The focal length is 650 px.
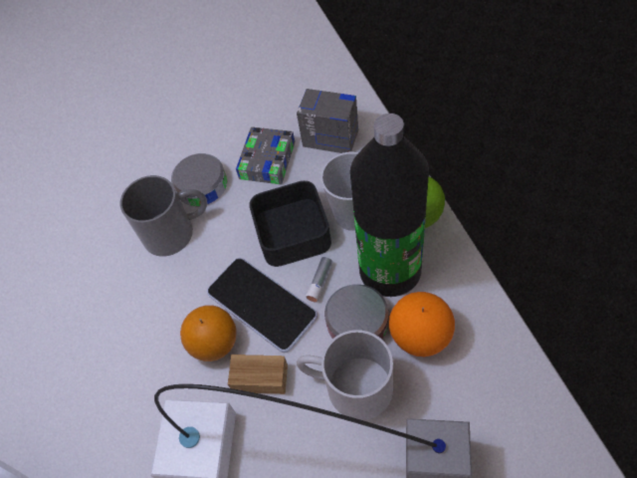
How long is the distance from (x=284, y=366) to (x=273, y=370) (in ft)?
0.05

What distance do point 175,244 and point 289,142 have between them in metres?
0.24

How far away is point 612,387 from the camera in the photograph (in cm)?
150.4

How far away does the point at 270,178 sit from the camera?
1.02 metres

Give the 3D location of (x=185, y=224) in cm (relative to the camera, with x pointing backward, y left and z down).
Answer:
(-96.9, 19.9, -2.2)

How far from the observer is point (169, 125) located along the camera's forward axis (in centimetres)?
112.3

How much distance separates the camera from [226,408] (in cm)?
80.4

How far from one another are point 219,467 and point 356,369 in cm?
21.5

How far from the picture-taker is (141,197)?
972mm

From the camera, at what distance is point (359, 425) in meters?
0.83

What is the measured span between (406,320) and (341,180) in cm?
24.9

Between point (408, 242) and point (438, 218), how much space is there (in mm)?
154

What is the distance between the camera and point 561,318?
160.1cm

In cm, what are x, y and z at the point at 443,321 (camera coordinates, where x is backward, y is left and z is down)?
(-81.4, -15.4, 10.1)

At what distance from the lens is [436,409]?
0.83 metres

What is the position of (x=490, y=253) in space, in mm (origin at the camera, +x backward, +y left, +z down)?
(-1709, -442, 37)

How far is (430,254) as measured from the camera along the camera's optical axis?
0.94 metres
